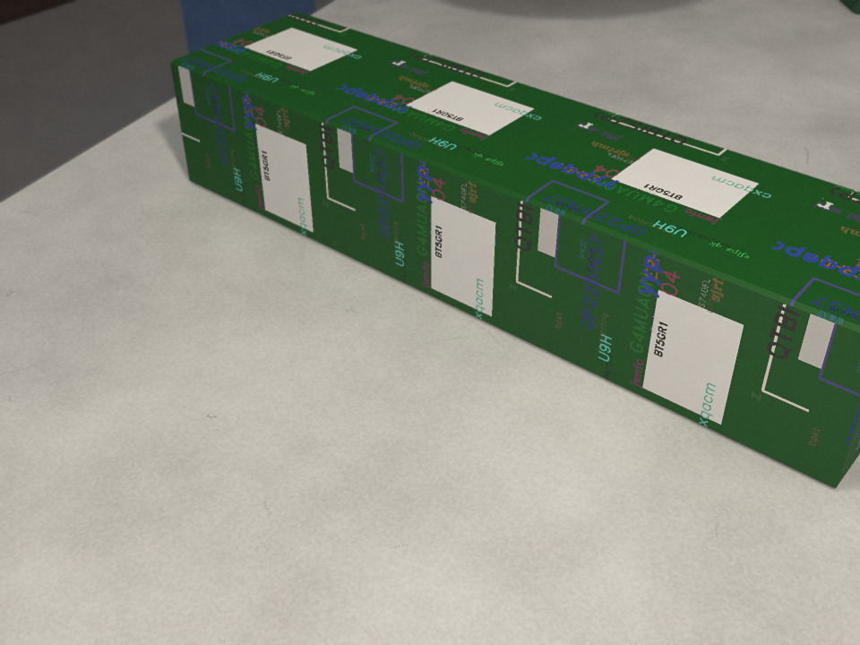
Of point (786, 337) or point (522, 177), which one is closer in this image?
point (786, 337)

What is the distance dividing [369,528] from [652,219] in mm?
80

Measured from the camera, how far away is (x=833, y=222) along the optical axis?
198mm

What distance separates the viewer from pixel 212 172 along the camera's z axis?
0.275 m

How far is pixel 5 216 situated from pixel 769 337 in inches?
7.74

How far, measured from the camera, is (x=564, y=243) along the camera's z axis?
0.672 feet

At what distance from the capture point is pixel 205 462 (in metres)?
0.197

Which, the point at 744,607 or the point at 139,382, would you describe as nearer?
the point at 744,607

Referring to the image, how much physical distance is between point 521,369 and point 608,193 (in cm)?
4.2

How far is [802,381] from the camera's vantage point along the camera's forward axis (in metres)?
0.184

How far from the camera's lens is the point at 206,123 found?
0.872 ft

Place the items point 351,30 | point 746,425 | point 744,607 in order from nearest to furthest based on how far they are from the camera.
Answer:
point 744,607, point 746,425, point 351,30

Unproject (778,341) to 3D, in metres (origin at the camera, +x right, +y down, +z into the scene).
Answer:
(0.062, 0.003, 0.183)

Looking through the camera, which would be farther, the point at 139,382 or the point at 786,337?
the point at 139,382

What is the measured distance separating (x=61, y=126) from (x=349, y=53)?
2241mm

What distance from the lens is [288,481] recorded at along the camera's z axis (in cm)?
19.3

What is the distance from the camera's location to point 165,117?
1.042ft

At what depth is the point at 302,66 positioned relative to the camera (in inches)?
10.20

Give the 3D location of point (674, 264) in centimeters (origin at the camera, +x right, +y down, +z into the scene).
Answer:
(4.5, -1.1, 19.0)

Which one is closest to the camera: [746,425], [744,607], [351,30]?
[744,607]

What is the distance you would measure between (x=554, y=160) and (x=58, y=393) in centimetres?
11.5

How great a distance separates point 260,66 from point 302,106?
2.7 centimetres

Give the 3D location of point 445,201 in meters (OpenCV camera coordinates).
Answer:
(0.003, -0.026, 0.221)
